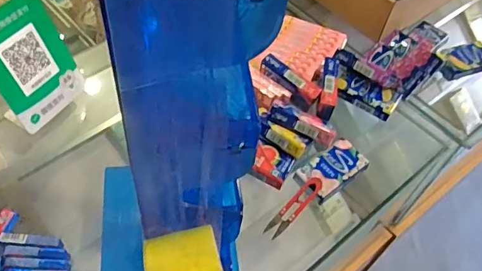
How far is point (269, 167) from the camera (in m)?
0.60
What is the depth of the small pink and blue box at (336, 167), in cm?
61.3
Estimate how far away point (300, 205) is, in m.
0.58
